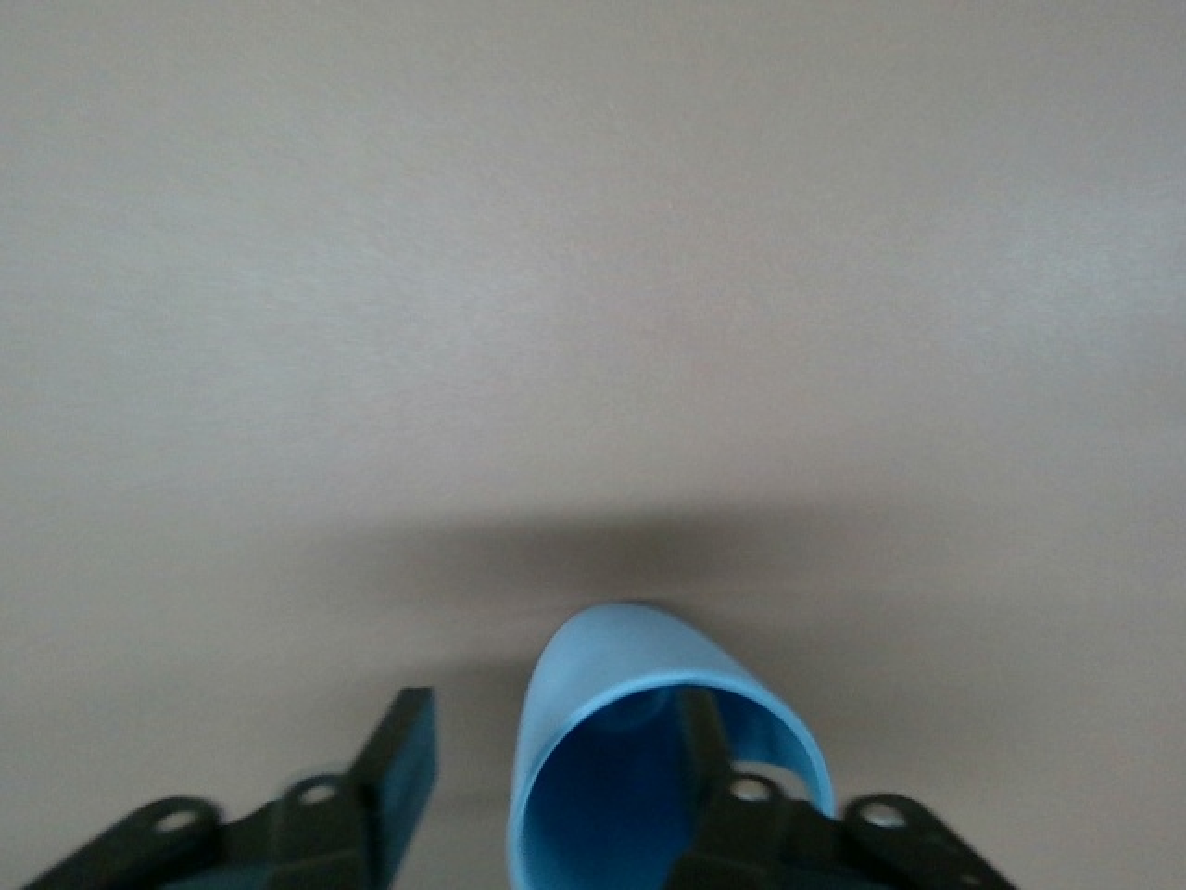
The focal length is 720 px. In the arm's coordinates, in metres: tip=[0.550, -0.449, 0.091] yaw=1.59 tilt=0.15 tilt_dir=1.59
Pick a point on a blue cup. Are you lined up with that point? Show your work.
Blue cup: at (627, 839)
Spot straight below the gripper: (553, 724)
Error right in the image: about 0.021 m
Error up in the image: about -0.047 m
Image right, in the arm's axes = (cos(yaw), sin(yaw)) = (cos(1.59), sin(1.59)) = (-0.019, 1.000)
Image up, in the arm's axes = (-sin(yaw), cos(yaw)) = (-1.000, -0.019)
Move = error right * image right + error up * image up = 0.021 * (-0.019, 1.000) + (-0.047) * (-1.000, -0.019) = (0.047, 0.022) m
Goal = tip + move = (0.550, -0.449) + (0.047, 0.022) = (0.597, -0.427) m
Length of the move = sqrt(0.047^2 + 0.022^2) = 0.052 m
Lined up (within 0.02 m)? 0.052 >= 0.02, so no
